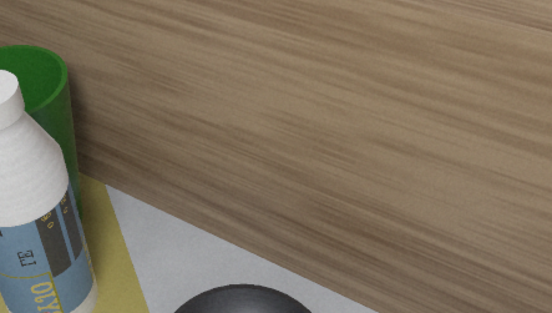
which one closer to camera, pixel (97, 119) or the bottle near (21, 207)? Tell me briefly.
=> The bottle near (21, 207).
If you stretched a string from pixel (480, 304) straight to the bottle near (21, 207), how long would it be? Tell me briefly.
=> Estimated: 0.223 meters.
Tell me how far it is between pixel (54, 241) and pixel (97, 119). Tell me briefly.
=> roughly 0.107 meters
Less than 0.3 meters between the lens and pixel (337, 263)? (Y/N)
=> N.
